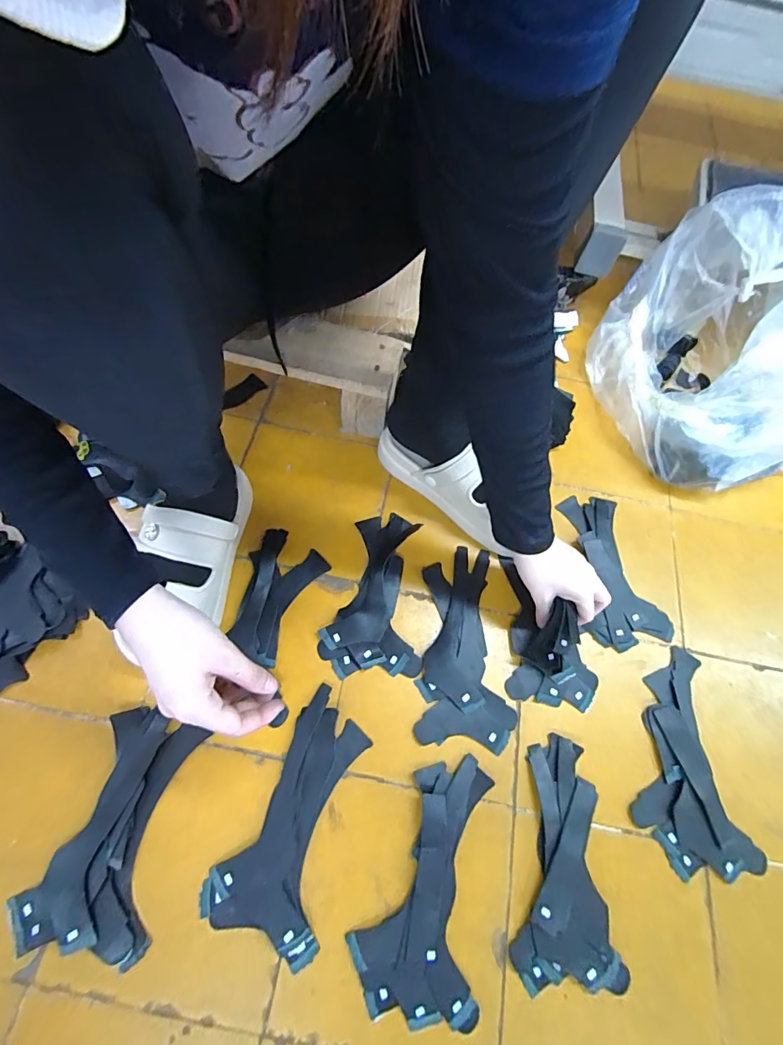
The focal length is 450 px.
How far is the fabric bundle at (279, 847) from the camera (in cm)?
43.7
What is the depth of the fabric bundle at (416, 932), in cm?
41.9
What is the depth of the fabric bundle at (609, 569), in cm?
57.9
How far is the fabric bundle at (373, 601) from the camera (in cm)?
54.0
